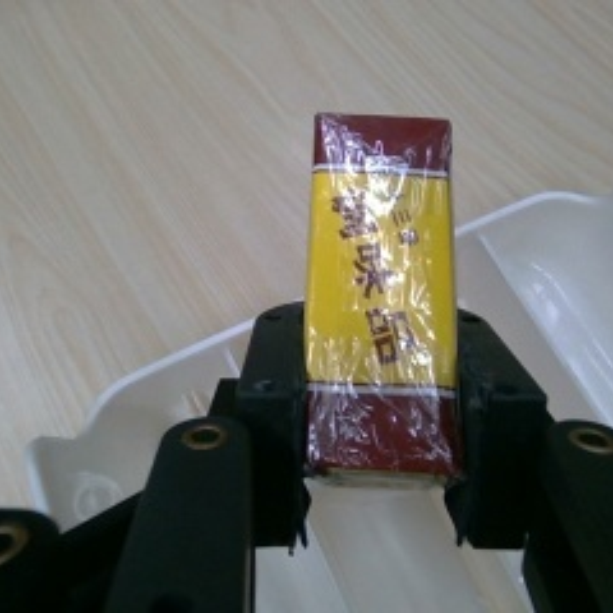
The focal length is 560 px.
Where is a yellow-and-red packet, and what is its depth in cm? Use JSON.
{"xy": [381, 343], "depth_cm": 8.7}
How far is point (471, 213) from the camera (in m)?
0.287
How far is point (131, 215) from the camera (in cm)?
29.1
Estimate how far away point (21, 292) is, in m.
0.276
